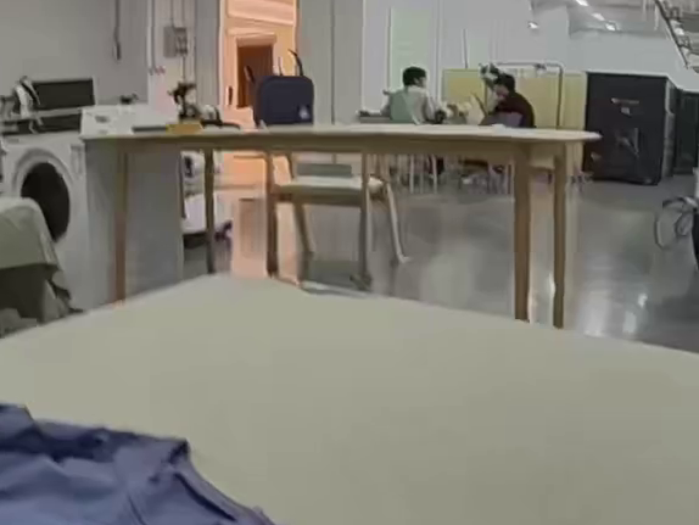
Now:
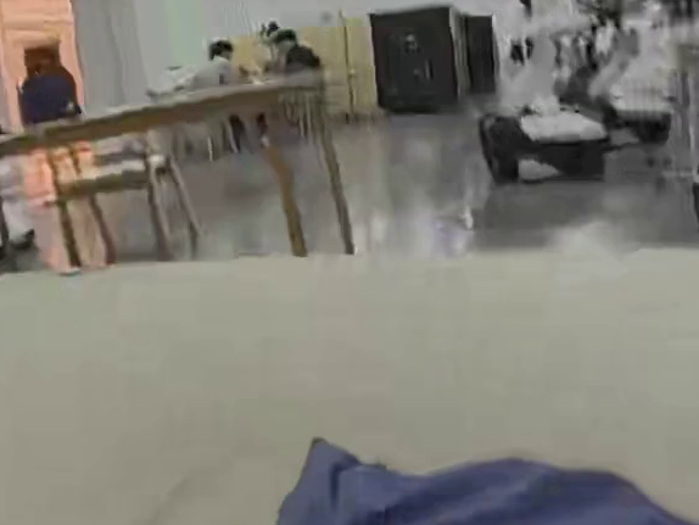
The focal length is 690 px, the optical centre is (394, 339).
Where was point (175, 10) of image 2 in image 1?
[398, 35]
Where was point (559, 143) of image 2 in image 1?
out of view
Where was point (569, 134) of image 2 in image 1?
out of view
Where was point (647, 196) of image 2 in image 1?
out of view
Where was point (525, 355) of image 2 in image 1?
out of view
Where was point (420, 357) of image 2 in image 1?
out of view
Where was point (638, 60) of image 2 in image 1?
out of view
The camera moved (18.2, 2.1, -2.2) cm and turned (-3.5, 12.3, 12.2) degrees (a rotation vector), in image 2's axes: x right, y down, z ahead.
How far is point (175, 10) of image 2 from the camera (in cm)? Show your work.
Same point in image 1: (398, 35)
Lens distortion: too large to triangulate
Depth by eye ≈ 687.3 cm
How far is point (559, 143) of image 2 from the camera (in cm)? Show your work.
Same point in image 1: out of view, so can't triangulate
Depth by eye ≈ 356.6 cm
